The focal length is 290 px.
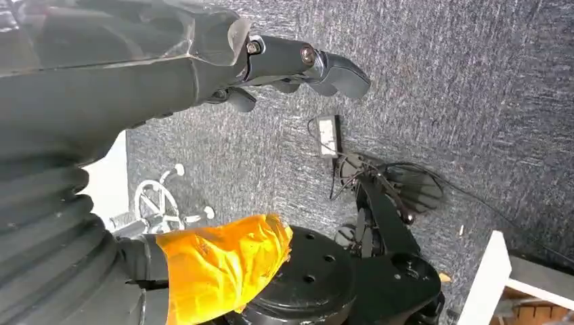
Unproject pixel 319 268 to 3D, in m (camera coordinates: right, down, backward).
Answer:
(0.021, 0.081, -0.224)

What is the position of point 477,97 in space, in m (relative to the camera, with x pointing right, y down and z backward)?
(0.362, -0.130, -0.561)

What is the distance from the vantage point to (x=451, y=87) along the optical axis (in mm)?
580

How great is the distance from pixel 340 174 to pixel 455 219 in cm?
27.7

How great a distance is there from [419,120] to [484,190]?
19.3cm

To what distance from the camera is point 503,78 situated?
535mm

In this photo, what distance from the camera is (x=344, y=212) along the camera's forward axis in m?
0.761

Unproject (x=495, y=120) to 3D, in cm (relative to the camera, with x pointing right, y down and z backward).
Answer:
(39.3, -8.4, -55.4)

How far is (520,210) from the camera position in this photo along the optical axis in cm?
56.2

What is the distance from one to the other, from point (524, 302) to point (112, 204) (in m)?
1.426

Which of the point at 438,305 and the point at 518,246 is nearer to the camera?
the point at 438,305

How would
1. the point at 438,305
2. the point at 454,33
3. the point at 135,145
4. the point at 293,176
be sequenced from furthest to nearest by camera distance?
1. the point at 135,145
2. the point at 293,176
3. the point at 454,33
4. the point at 438,305

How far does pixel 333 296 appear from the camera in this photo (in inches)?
7.92

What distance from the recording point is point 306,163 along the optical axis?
78.9cm

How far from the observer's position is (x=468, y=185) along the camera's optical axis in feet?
1.969

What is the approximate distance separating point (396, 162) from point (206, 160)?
62.0 centimetres

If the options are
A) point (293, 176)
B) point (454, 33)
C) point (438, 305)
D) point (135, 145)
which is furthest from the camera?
point (135, 145)

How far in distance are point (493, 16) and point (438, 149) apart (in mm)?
263

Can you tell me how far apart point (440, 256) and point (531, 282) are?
18.9 centimetres

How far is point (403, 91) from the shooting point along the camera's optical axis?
2.059 ft

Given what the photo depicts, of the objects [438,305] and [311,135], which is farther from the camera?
[311,135]

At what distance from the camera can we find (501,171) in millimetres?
565

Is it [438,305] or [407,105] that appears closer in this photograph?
[438,305]
